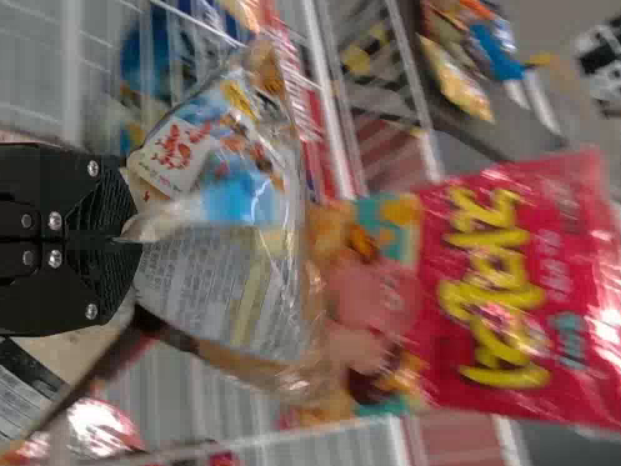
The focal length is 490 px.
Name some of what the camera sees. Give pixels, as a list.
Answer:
- wire rack (73,53)

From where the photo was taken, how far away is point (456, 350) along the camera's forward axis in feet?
0.931

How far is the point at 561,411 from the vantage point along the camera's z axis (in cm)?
26.4

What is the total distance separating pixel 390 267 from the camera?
30.8cm

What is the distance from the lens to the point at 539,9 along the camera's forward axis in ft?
6.438

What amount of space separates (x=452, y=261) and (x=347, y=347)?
3.26 inches

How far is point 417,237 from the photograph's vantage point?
308 mm

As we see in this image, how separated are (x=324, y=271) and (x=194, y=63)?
272mm

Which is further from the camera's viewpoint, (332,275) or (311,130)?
(311,130)

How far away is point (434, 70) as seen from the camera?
1.197 metres

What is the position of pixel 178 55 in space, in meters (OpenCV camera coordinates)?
(-0.130, -0.174, 0.481)

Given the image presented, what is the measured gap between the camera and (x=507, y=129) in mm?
1499

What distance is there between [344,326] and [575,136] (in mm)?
5998

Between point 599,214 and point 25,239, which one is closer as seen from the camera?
point 25,239

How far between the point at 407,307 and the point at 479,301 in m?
0.041

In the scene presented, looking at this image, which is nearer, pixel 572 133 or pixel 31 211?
pixel 31 211

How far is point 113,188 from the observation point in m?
0.159

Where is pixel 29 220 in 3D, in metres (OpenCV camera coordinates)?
(-0.071, -0.003, 0.122)
